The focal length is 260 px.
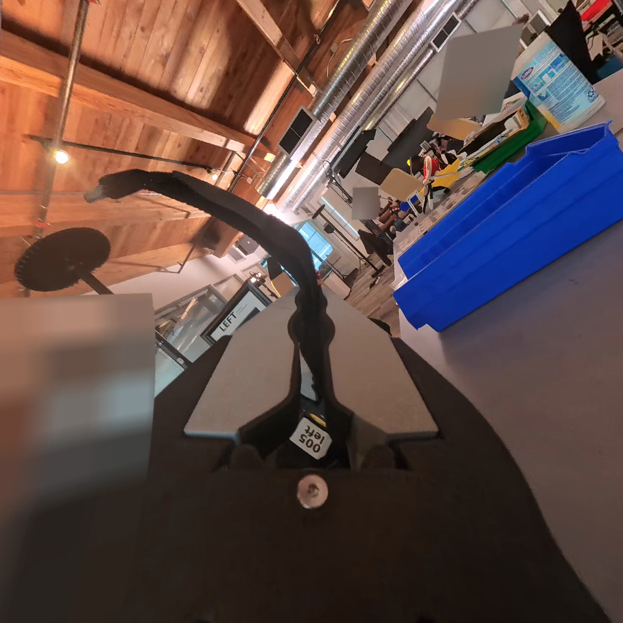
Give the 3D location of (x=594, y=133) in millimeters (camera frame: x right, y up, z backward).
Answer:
(310, 195, -286)

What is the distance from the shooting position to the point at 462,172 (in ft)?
4.695

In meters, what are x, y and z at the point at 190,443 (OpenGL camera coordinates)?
(-0.028, -0.031, -0.062)

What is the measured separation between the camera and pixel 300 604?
0.038m

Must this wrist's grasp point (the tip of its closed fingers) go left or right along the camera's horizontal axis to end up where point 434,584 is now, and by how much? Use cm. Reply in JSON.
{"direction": "right", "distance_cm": 1.9}

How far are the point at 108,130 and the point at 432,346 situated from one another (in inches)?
141.80

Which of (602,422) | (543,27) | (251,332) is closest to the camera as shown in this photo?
(251,332)

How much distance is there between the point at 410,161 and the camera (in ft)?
16.006

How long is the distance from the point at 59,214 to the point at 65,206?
12.1cm

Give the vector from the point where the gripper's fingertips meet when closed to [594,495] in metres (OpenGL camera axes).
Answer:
(0.167, -0.123, -0.002)

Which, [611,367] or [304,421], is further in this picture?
[304,421]

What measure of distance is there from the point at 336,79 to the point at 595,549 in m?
4.977

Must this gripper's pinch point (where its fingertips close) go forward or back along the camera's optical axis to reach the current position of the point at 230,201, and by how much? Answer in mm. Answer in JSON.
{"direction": "back", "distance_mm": 54}

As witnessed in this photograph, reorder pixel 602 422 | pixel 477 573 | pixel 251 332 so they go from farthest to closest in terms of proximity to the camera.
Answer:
pixel 602 422 > pixel 251 332 > pixel 477 573

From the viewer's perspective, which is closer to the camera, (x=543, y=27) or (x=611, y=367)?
(x=611, y=367)

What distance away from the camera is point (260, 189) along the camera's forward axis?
4596mm

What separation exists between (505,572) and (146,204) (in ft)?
14.839

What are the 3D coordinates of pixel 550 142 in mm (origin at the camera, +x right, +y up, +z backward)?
(338, 238, -369)

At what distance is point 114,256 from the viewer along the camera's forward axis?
4.014 metres

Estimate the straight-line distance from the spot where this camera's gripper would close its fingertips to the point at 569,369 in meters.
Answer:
0.236

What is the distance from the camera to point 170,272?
15.798 ft

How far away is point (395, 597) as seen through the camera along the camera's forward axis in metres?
0.038

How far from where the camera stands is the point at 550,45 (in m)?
0.576

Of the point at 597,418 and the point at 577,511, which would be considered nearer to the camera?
the point at 577,511

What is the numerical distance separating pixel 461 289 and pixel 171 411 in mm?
403

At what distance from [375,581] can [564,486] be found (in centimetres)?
21.1

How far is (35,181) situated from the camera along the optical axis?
2.416 meters
